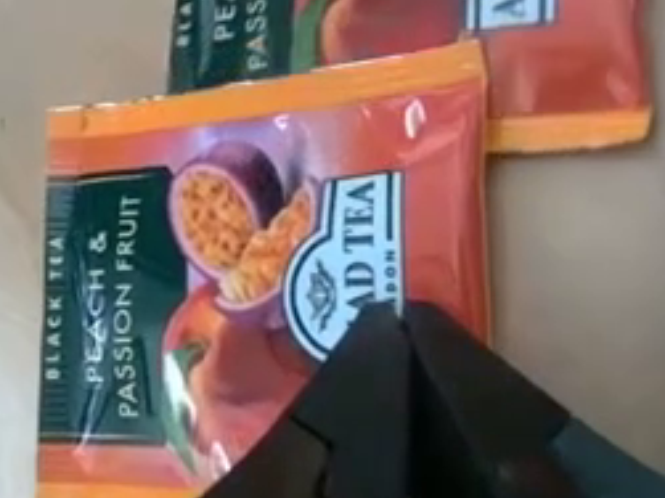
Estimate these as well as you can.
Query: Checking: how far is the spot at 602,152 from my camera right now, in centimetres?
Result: 10.7 centimetres
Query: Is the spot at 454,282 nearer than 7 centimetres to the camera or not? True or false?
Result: False
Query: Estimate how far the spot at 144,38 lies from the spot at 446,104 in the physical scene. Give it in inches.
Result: 2.5 inches
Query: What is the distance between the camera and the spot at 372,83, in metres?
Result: 0.120 metres
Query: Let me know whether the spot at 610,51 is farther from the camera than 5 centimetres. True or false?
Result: True
